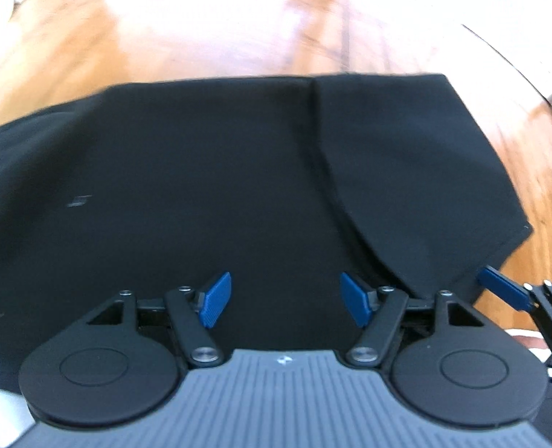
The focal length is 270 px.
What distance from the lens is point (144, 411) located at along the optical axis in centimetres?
4.3

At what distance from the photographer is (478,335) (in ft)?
0.198

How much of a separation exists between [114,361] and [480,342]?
0.103m

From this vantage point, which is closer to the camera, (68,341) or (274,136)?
(68,341)

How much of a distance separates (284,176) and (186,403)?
0.610ft

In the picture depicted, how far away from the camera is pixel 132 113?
19.9cm

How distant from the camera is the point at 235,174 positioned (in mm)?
205

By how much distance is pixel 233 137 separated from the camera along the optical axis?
21.4 centimetres

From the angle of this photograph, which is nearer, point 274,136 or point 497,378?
point 497,378

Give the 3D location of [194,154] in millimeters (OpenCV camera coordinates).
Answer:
(-65, -55, 202)

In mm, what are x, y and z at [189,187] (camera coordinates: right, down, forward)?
(-64, -27, 194)

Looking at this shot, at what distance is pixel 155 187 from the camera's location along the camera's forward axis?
188 millimetres

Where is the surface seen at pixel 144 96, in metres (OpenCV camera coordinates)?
(-0.119, -0.115, 0.205)

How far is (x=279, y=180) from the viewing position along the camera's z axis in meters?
0.212

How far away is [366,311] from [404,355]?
4.5cm

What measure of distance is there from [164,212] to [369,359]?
16.8 centimetres

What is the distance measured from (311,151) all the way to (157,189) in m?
0.130

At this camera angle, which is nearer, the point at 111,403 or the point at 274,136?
the point at 111,403

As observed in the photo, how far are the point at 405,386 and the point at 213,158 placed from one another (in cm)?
19.6

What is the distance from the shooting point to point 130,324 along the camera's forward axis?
76 mm

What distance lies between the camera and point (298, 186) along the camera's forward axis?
0.704 ft
